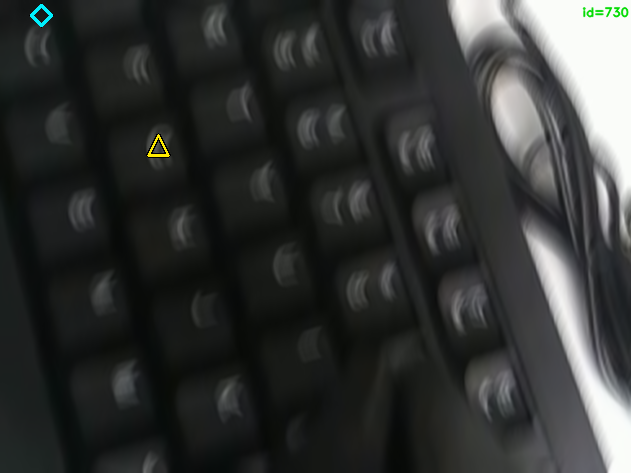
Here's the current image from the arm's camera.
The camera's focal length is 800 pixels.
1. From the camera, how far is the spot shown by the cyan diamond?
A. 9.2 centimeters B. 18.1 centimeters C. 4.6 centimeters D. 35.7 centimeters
B. 18.1 centimeters
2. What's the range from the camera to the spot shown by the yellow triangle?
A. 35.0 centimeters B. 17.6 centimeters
B. 17.6 centimeters
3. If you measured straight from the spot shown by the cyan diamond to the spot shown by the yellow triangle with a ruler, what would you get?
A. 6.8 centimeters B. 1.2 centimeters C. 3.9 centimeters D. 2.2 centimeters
C. 3.9 centimeters
